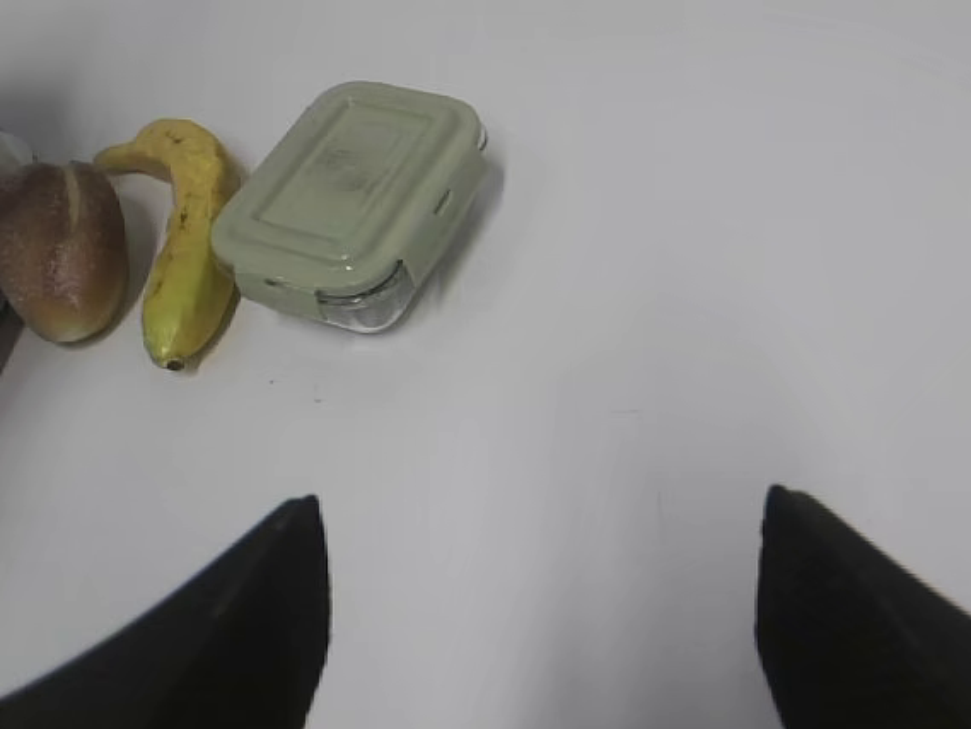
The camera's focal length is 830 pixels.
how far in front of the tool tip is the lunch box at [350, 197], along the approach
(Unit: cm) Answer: 31 cm forward.
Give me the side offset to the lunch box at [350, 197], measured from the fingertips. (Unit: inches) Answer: About 3 in to the left, I think.
